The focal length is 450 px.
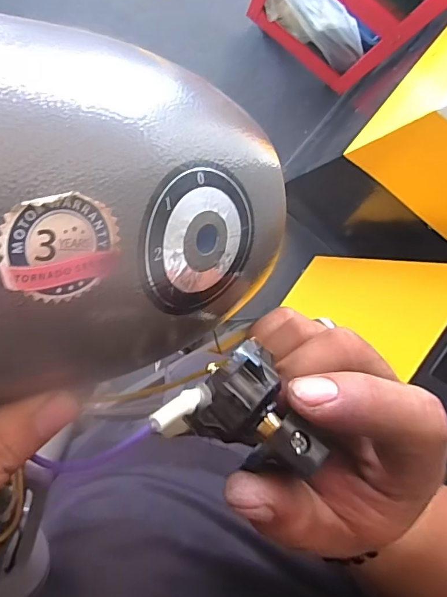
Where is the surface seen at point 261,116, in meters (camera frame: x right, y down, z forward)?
(0.119, -0.583, 1.400)

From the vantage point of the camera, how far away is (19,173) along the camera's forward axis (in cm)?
11.0

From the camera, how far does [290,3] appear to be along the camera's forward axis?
105.7cm

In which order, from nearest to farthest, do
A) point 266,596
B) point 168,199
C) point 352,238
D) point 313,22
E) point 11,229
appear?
point 11,229, point 168,199, point 266,596, point 313,22, point 352,238

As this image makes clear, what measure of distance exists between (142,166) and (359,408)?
0.099 meters

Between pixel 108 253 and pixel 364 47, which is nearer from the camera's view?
pixel 108 253

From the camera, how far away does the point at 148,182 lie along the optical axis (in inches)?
5.29

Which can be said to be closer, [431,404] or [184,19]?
[431,404]

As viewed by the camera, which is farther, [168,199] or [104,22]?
[104,22]

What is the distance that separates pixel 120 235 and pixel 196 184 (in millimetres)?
34

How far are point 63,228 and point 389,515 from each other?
157 millimetres

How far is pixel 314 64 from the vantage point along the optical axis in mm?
1179

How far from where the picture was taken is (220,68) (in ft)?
4.479

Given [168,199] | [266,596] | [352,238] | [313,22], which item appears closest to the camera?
[168,199]

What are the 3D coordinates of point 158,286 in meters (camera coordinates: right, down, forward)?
(-0.022, -0.005, 0.147)

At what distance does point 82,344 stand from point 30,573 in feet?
0.527

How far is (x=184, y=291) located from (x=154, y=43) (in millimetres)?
1455

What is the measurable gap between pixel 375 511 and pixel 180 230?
0.129 metres

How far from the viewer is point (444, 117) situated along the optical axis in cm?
50.8

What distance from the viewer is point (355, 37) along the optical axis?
1.094 m

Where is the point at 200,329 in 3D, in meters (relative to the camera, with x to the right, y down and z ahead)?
(-0.011, 0.012, 0.209)

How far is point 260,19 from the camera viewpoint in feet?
3.703

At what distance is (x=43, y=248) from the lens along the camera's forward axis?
11.8 cm
